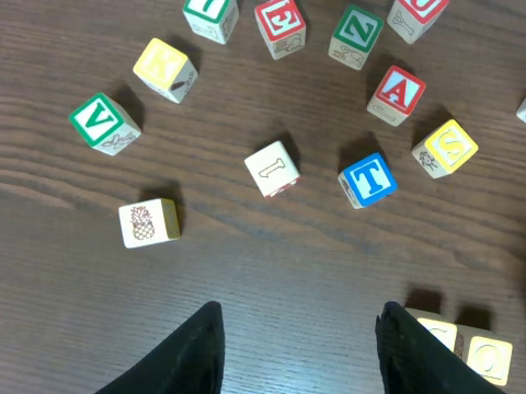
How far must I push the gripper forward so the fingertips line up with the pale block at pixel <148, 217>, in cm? 14.5cm along the approach axis.
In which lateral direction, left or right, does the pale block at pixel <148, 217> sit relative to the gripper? Left, judging by the image.
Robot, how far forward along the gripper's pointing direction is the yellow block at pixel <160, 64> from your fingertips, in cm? Roughly 20.1cm ahead of the tips.
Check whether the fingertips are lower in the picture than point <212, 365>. No.
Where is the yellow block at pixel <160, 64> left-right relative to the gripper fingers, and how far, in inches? Around 3.9in left.
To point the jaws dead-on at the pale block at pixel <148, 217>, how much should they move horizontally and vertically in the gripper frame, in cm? Shift 10.4cm left and 4.9cm down.
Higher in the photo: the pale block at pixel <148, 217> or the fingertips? The pale block at pixel <148, 217> is higher in the photo.
